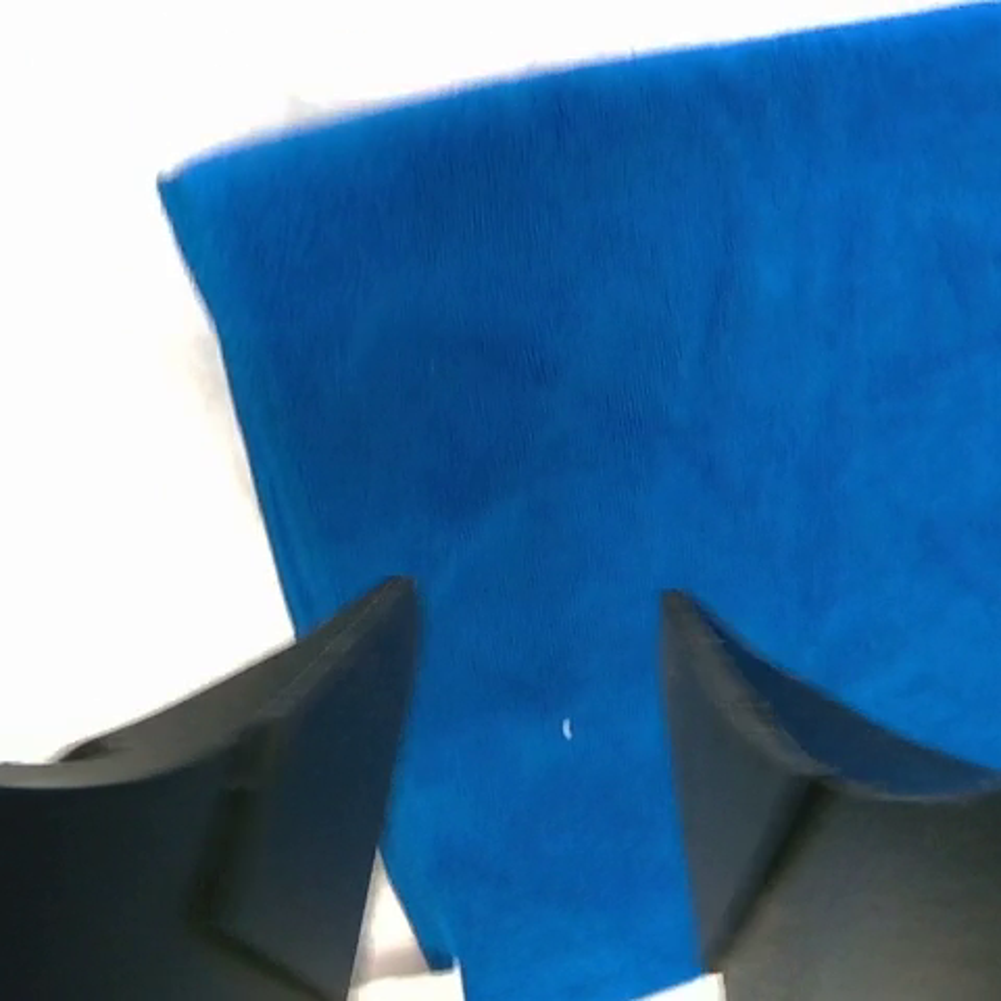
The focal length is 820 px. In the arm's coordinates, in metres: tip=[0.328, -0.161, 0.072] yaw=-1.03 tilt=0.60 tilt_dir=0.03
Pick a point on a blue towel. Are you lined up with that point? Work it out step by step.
Blue towel: at (820, 332)
Where the gripper would land if it went straight down: (478, 510)
Offset right in the image ≈ 0.088 m
Offset up in the image ≈ 0.038 m
Image right, in the arm's axes = (cos(yaw), sin(yaw)) = (cos(-1.03), sin(-1.03)) = (0.515, -0.857)
Image up, in the arm's axes = (-sin(yaw), cos(yaw)) = (0.857, 0.515)
Move = offset right × image right + offset up × image up = 0.088 × (0.515, -0.857) + 0.038 × (0.857, 0.515) = (0.078, -0.056) m
Target = tip + move = (0.328, -0.161) + (0.078, -0.056) = (0.406, -0.217) m
Length of the move = √(0.078² + (-0.056)²) = 0.096 m
Lined up (within 0.02 m)? 0.096 ≥ 0.02, so no
